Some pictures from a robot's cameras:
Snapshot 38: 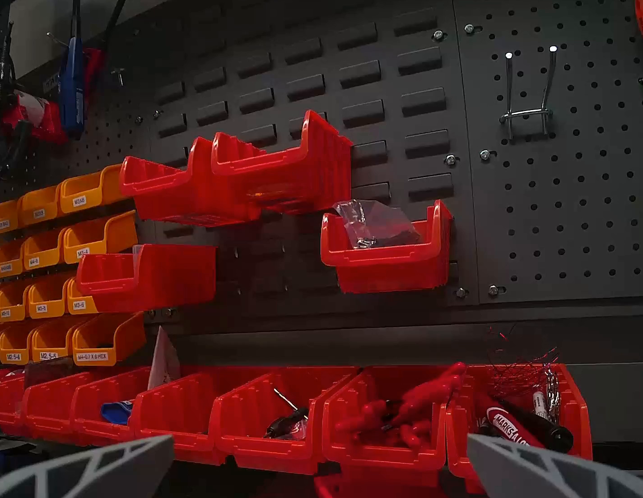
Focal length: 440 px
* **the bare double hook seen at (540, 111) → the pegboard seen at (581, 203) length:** 0.109m
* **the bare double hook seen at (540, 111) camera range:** 0.477m
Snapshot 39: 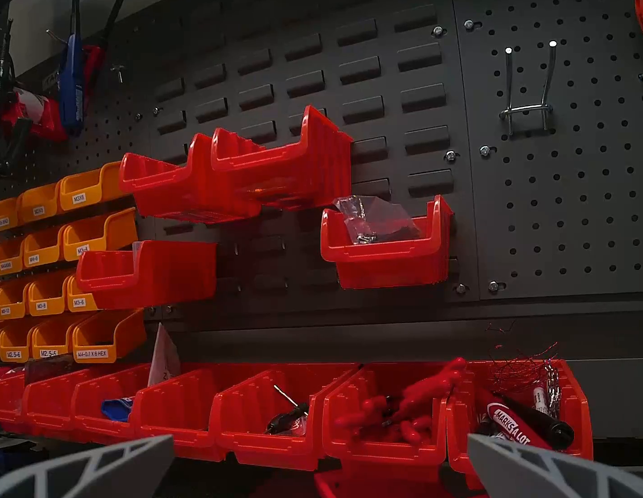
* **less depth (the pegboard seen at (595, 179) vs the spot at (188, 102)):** the pegboard seen at (595, 179)
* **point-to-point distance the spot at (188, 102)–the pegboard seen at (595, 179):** 0.545m
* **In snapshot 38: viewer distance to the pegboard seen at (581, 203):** 0.459m
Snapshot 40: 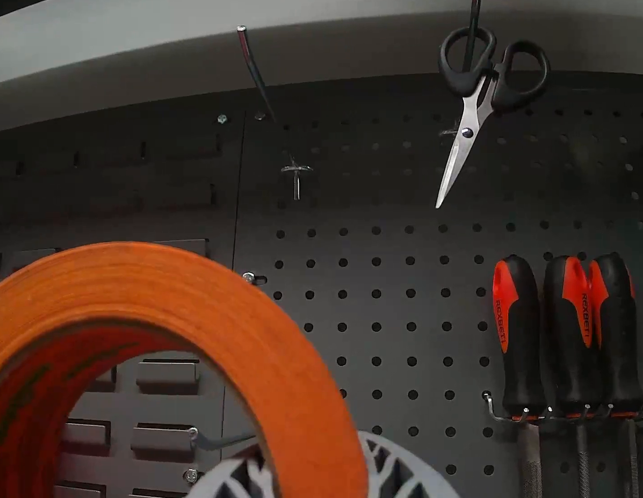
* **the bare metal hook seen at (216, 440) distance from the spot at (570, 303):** 0.265m
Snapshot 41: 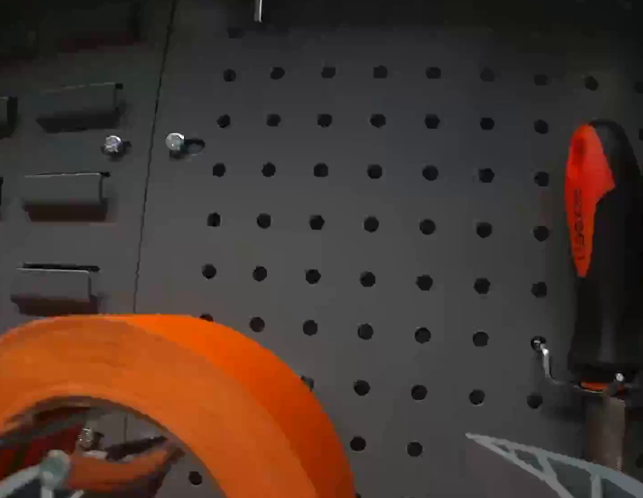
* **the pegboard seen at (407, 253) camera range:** 0.199m
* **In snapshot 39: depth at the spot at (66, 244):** 0.636m
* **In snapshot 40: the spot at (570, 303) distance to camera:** 0.273m
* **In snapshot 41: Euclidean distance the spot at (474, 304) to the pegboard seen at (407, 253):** 0.037m
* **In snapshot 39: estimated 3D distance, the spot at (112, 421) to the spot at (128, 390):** 0.065m
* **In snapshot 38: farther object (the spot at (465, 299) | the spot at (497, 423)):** the spot at (465, 299)
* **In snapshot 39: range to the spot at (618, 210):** 0.441m
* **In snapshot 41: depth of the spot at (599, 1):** 0.213m
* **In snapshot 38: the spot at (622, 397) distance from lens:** 0.397m
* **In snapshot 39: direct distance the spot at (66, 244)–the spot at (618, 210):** 0.718m
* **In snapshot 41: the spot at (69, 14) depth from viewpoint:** 0.255m
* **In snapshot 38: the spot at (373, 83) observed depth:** 0.555m
